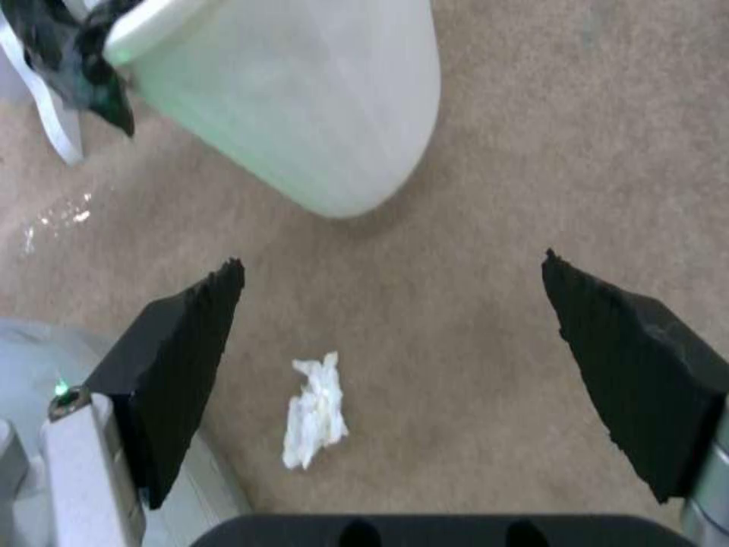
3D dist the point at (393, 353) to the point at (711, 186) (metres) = 0.389
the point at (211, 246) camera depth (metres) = 0.512
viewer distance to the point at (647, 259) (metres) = 0.410
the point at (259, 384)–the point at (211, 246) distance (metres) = 0.168
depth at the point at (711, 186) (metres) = 0.419
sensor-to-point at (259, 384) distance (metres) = 0.446
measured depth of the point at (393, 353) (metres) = 0.428
